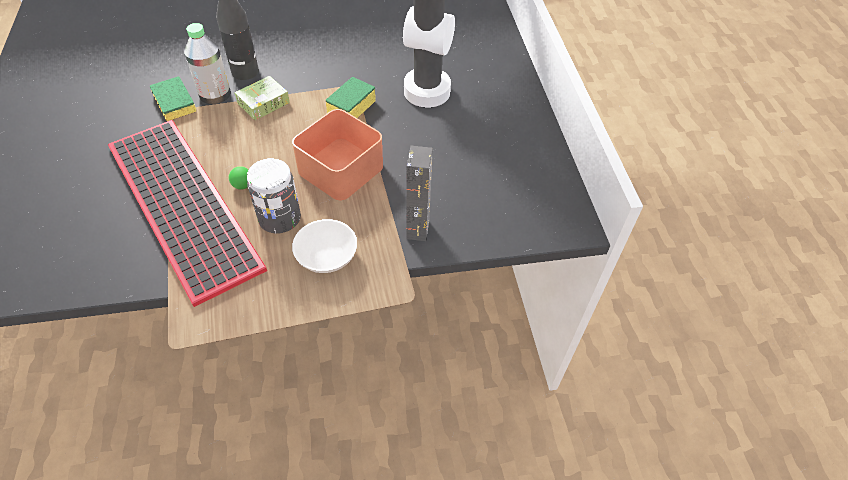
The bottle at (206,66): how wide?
roughly 7cm
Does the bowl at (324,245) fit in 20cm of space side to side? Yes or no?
yes
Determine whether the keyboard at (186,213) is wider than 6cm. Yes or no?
yes
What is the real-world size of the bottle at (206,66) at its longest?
roughly 16cm
